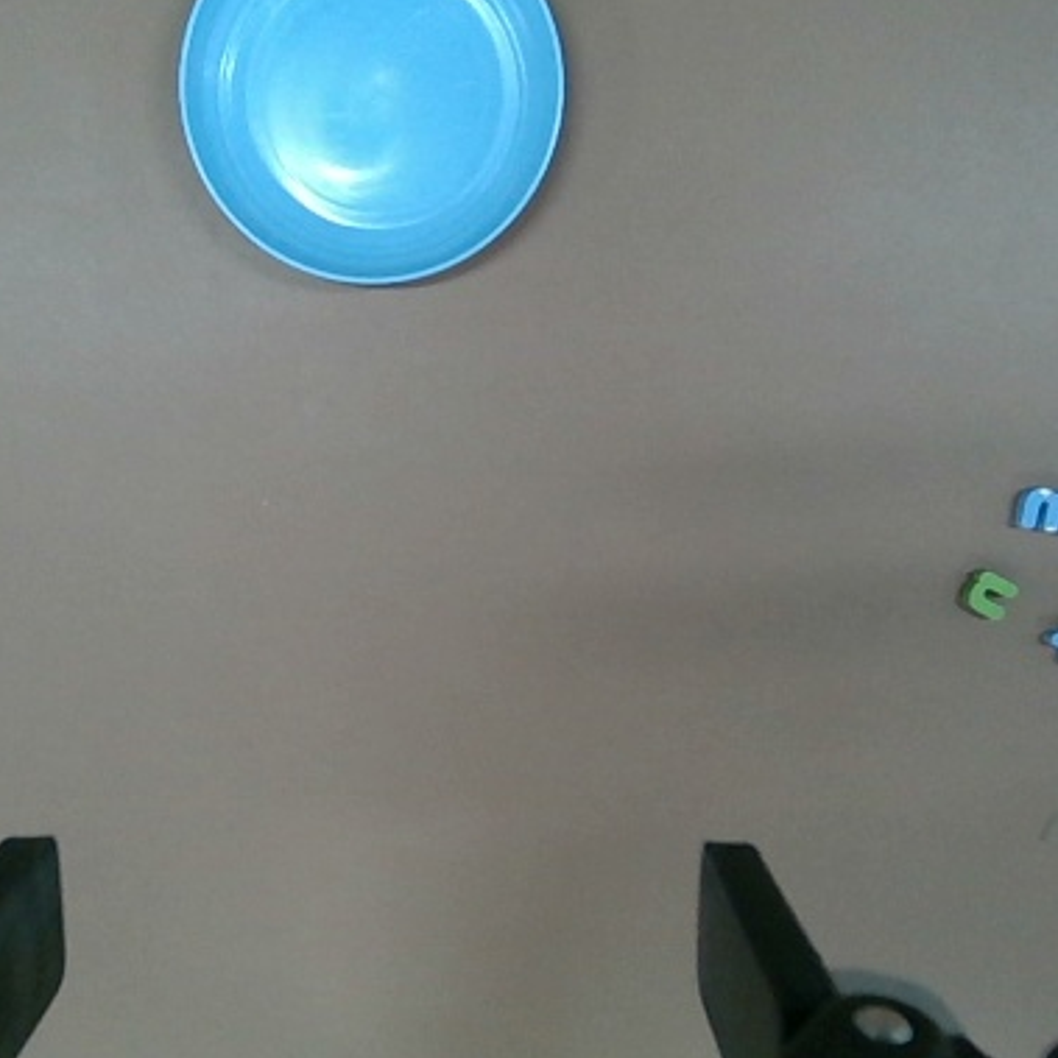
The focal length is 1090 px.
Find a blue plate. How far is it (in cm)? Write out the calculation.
Location: (372, 48)
Opposite edges: (180, 85), (562, 85)
Apparent span = 562 - 180 = 382 px
Physical span ≈ 19.9 cm
Distance from the camera = focal length · physical span / apparent span = 1090 · 19.9 / 382 = 56.8 cm
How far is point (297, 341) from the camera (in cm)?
60.2
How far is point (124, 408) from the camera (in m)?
0.608
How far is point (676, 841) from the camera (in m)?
0.643
